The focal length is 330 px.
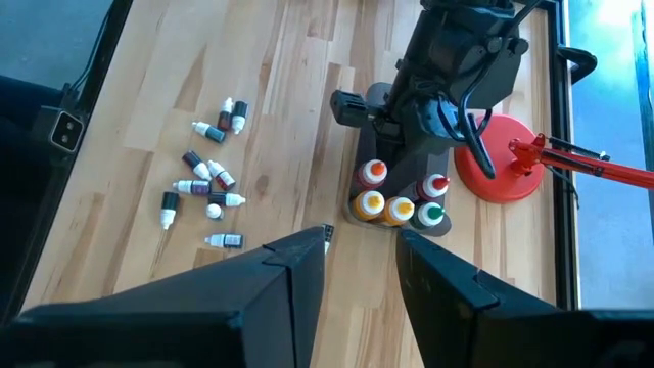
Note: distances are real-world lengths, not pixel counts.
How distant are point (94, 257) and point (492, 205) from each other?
57.4 cm

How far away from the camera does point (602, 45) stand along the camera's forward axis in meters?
1.77

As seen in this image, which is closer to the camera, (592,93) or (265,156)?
(265,156)

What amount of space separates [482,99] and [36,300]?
551 mm

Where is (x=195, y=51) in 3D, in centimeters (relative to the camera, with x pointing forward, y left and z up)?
(50.7, 20.9, 20.5)

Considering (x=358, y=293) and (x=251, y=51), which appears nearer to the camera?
(x=358, y=293)

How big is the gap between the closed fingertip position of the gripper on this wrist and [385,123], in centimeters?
29.5

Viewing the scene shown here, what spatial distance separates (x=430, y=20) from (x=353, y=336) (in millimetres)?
393

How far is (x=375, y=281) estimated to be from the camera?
0.47m

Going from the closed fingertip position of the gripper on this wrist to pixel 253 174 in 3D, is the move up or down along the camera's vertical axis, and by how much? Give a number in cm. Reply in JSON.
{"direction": "up", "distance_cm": 3.5}

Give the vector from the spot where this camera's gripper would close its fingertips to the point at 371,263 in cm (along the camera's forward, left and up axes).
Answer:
(36.9, -4.6, -9.3)

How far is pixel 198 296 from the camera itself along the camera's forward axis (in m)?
0.05

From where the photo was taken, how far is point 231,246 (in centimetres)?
43.7

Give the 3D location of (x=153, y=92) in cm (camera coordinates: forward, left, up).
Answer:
(48.2, 26.0, 13.6)

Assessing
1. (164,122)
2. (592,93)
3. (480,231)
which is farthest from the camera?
(592,93)

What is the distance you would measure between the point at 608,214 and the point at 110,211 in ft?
6.39

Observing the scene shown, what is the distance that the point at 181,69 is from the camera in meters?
0.50

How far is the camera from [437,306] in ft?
0.24

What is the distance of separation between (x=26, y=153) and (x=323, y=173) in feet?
1.30

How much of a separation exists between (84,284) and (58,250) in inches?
2.15

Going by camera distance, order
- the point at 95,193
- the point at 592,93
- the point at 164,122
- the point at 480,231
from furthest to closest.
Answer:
1. the point at 592,93
2. the point at 480,231
3. the point at 164,122
4. the point at 95,193

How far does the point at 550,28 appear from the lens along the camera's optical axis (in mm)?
630

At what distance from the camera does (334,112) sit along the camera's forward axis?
377mm

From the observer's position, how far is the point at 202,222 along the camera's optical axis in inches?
17.82

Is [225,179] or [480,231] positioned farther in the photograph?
[480,231]

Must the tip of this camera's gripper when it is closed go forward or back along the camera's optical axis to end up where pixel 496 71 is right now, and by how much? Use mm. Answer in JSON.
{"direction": "forward", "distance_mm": 175}

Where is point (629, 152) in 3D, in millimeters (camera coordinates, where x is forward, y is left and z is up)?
(1644, -1488, 164)
